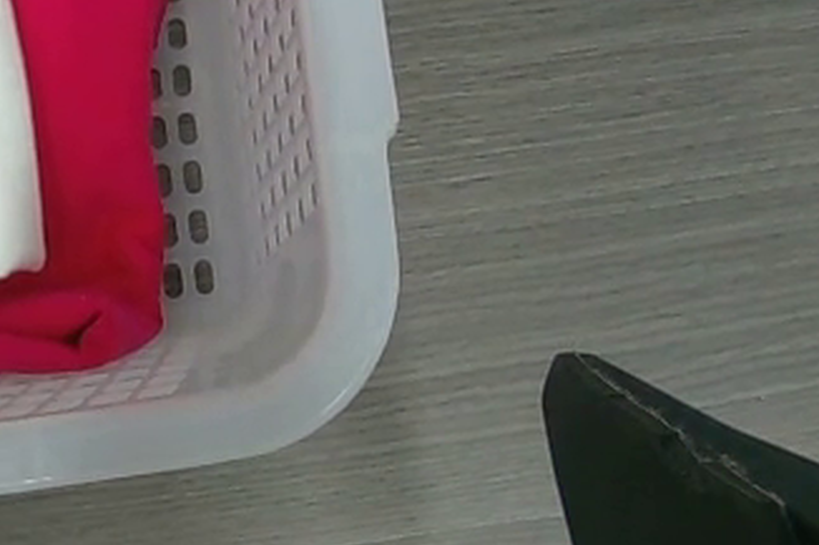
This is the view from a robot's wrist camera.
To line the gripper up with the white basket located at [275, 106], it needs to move 3 mm to the right.
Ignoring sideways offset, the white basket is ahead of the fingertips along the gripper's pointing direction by 103 mm.
